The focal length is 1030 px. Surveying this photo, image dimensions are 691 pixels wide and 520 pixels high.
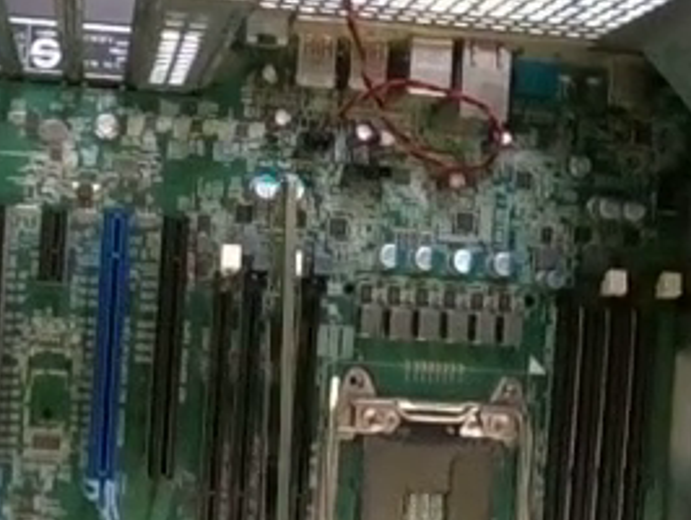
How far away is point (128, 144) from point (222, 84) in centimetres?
3.9

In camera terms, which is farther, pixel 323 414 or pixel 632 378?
pixel 632 378

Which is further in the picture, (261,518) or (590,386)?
(590,386)

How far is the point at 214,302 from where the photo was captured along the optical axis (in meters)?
0.353

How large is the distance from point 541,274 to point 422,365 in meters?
0.055

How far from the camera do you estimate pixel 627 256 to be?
39.0 cm

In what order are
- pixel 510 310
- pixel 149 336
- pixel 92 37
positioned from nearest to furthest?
1. pixel 92 37
2. pixel 149 336
3. pixel 510 310

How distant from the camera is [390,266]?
0.362m

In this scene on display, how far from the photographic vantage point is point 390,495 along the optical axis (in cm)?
36.5

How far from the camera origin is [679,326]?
1.286 feet

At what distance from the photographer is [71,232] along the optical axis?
1.126 feet

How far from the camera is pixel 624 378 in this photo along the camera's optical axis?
0.388m

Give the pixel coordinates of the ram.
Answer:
(289, 378)

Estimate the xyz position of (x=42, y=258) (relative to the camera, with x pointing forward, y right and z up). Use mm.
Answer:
(337, -102, 1)

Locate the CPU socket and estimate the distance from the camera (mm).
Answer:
(422, 513), 367 mm

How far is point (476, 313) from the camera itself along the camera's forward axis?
0.371 m

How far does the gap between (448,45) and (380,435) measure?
134mm

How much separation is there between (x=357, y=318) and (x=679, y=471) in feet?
0.438

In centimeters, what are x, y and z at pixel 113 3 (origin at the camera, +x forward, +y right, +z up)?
(26.1, -6.0, 6.6)
